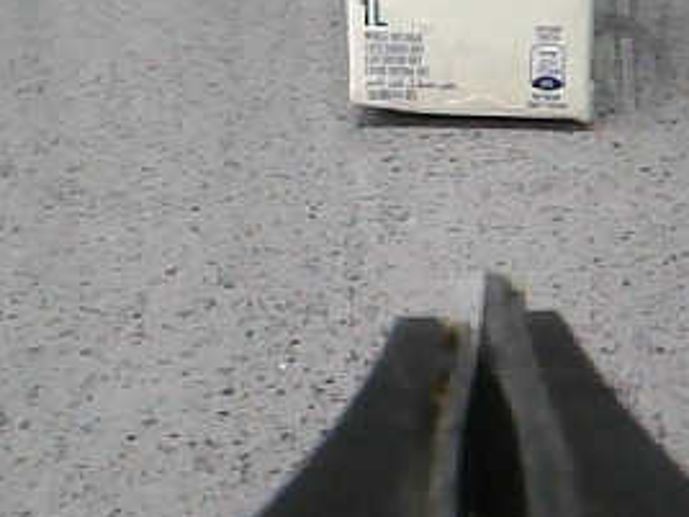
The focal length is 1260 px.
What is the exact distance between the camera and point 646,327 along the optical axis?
0.28 meters

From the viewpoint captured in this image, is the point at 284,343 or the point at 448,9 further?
the point at 448,9

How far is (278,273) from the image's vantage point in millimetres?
315

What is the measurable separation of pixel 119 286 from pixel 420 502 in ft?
0.78

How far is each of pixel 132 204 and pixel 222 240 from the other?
35 mm

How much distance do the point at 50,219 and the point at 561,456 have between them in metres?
0.28

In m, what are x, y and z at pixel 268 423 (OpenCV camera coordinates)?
(-0.015, 0.033, 0.263)

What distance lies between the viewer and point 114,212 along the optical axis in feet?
1.15

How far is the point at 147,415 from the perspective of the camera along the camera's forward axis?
268 mm

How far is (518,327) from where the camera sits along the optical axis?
4.55 inches

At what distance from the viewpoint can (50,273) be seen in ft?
1.06

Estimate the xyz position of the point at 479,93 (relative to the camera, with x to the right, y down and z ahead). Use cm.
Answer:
(4.0, -4.9, 37.5)

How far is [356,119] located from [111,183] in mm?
77

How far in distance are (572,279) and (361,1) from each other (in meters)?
0.12

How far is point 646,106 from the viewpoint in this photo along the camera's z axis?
388 millimetres

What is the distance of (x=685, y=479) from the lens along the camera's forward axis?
3.42 inches

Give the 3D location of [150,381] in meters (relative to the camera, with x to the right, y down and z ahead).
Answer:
(-0.041, 0.026, 0.279)

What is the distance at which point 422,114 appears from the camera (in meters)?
0.39

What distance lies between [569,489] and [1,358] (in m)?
0.23
